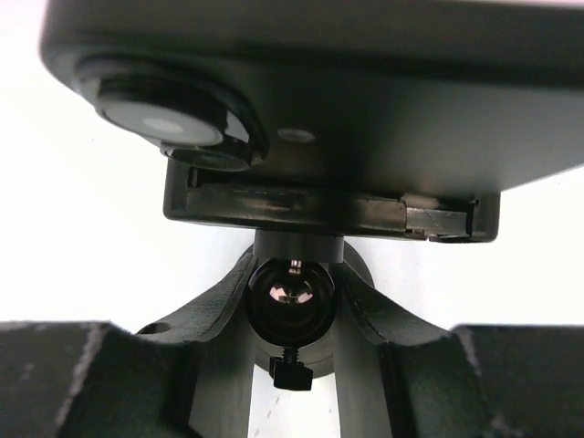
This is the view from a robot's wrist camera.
Between pixel (288, 195) and pixel (267, 137), the one that lies farther from the camera is pixel (288, 195).
The depth of pixel (394, 116) is 6.1 centimeters.
Comparing pixel (236, 216) with pixel (130, 261), the object at greater depth is pixel (130, 261).
Measured from the camera, the farther of pixel (349, 301) and pixel (467, 315) is pixel (467, 315).
